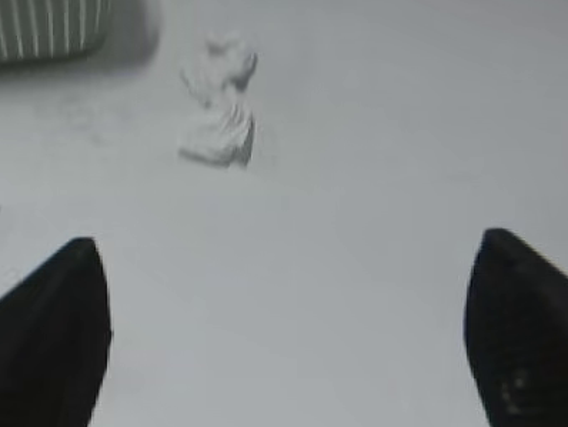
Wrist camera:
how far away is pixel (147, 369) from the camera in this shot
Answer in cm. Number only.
37.0

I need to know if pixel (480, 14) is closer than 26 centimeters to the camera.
no

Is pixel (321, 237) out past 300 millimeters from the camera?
yes

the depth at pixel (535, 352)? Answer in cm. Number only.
9.6

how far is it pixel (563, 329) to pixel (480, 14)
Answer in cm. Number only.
57.1

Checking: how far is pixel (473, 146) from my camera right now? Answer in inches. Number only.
19.8

